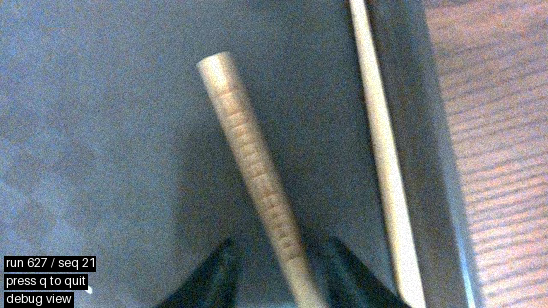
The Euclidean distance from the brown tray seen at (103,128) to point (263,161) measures 5.9 cm.
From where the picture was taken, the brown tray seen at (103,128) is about 10.0 cm away.
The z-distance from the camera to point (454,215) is 9.9 cm.
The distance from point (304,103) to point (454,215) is 6.7 cm.
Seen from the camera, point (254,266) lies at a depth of 9.8 cm.
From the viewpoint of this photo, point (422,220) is 9.8 cm away.
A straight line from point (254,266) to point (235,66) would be 7.2 cm long.
